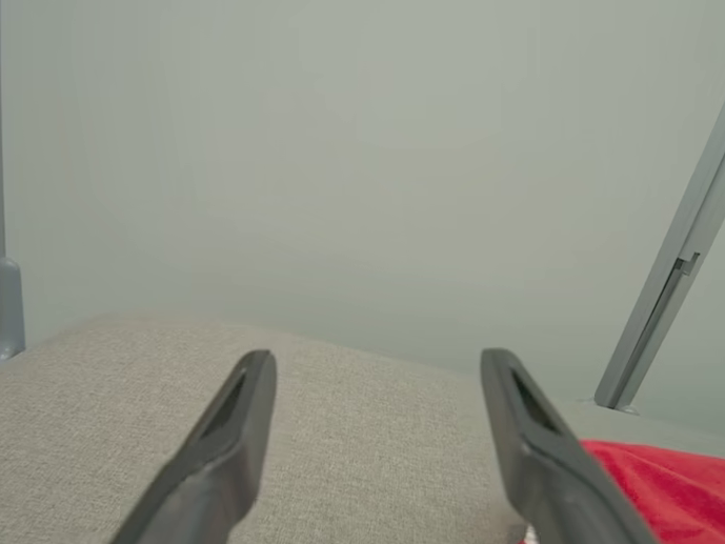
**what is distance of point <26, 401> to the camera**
33.9 cm

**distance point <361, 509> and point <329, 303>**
52.9 cm

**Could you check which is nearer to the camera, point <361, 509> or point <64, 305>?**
Point <361, 509>

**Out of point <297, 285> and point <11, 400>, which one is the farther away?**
Point <297, 285>

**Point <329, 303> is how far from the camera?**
80.1 cm

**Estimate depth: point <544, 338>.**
77.3 cm

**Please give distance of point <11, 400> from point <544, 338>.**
66.9 cm

